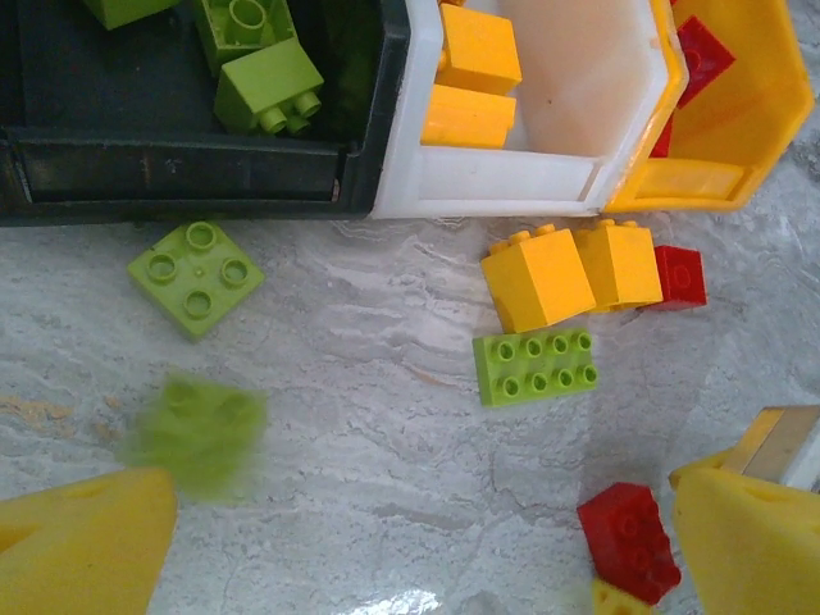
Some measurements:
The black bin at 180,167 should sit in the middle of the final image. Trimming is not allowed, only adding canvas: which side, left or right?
Left
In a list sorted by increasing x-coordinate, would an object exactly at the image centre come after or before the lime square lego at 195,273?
After
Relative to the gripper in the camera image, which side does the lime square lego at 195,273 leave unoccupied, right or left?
Right
